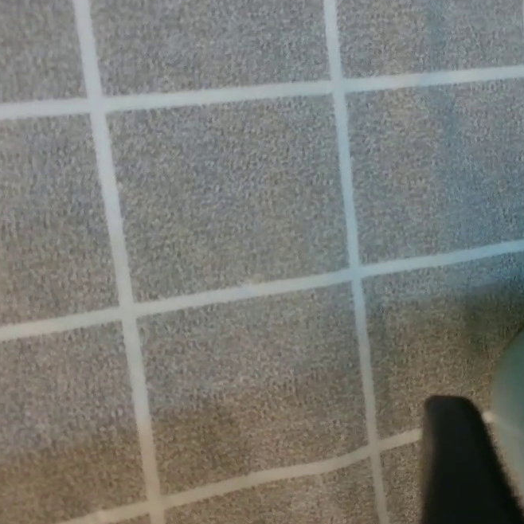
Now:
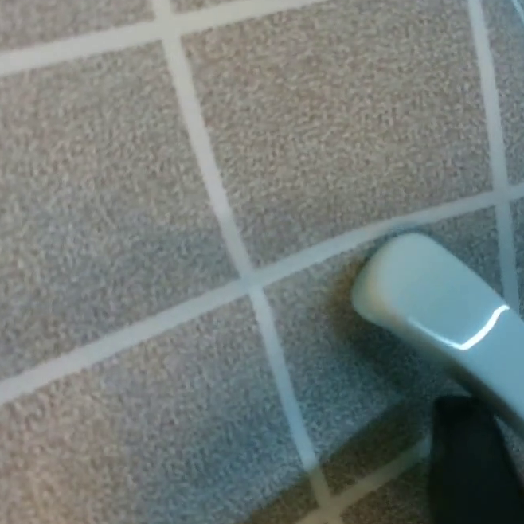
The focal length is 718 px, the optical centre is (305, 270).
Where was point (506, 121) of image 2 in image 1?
out of view
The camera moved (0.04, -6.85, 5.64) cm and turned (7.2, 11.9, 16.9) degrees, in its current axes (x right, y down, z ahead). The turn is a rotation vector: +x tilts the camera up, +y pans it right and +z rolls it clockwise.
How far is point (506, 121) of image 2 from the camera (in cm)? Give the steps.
Same point in image 1: out of view, so can't triangulate
Depth by eye ≈ 12.4 cm
